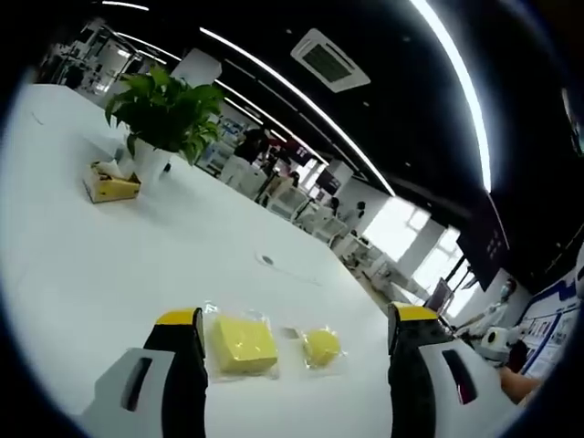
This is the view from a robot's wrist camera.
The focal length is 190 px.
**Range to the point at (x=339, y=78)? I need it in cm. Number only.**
207.2

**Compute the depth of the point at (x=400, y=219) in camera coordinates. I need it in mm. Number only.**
5311

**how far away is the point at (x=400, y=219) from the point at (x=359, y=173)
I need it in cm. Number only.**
223.9

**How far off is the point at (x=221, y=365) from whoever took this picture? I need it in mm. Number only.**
194

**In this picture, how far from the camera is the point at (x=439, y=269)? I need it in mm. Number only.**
3795

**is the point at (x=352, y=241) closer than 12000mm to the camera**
Yes.

